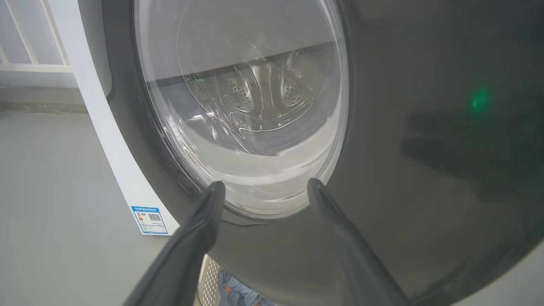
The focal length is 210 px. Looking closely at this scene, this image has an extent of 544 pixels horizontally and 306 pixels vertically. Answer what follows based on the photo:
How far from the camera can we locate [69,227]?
0.56 m

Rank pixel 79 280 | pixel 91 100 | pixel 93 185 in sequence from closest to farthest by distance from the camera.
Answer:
pixel 91 100
pixel 79 280
pixel 93 185

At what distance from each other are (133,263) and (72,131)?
2.636ft

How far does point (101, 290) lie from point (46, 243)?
0.23 m

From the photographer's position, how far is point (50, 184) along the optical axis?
2.192 feet

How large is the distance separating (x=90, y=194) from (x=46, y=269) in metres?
0.25

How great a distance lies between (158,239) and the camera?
555mm

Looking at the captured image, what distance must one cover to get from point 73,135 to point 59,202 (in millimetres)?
432

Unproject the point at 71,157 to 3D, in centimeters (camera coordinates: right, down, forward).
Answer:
(-78.0, 3.0, 79.3)

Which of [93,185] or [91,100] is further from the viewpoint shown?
[93,185]

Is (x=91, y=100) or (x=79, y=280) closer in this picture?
(x=91, y=100)

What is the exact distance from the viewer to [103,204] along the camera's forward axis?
2.067 ft

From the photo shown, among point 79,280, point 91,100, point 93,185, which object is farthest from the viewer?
point 93,185

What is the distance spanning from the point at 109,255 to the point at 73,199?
0.881 feet

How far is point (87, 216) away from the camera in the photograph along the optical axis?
1.935ft

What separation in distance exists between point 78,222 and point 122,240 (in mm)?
158

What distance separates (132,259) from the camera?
507 mm

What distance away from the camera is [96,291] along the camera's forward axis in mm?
438

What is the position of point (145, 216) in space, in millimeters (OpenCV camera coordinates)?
(-306, 165, 505)

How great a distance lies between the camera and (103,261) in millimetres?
493

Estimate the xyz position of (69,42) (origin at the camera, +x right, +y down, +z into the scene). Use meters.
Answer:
(-0.299, -0.159, 0.294)

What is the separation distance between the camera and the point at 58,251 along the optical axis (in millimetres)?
495
